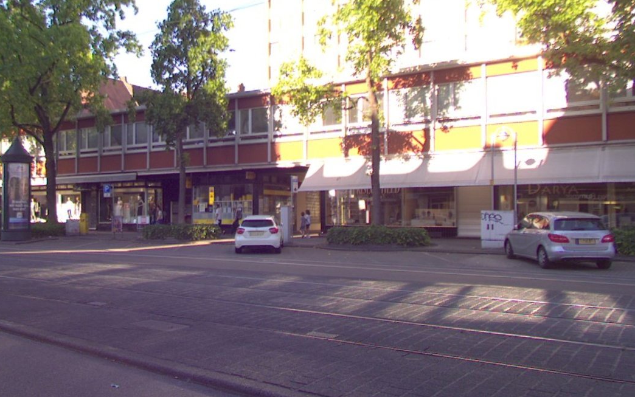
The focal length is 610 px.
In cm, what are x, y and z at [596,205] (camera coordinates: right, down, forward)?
(1196, 30, 2890)

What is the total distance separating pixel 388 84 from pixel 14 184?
19580mm

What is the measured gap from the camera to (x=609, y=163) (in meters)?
25.5

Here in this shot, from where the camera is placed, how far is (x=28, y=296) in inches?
362

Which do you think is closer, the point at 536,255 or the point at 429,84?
the point at 536,255

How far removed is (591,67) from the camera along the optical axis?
24.3m

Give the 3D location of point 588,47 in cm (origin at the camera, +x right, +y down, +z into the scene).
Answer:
(885, -491, 2196)

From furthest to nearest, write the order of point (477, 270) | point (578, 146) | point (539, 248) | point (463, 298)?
1. point (578, 146)
2. point (539, 248)
3. point (477, 270)
4. point (463, 298)

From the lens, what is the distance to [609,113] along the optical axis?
2598 centimetres

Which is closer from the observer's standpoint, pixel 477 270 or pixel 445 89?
pixel 477 270

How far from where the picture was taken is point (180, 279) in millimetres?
12116

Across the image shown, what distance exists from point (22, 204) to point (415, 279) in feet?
76.9

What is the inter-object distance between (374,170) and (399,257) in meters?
5.39

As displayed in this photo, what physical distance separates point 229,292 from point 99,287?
2573mm

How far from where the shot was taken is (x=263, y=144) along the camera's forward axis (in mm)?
33691

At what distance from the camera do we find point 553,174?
26168mm

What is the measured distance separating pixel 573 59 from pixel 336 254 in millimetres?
10209

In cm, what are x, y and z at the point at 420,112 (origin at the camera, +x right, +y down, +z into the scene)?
(471, -393, 2977)

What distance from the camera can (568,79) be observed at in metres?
26.9

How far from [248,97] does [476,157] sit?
12735 mm

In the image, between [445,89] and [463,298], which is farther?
[445,89]

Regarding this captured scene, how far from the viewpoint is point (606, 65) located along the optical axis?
918 inches

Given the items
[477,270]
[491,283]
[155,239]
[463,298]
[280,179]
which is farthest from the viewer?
[280,179]
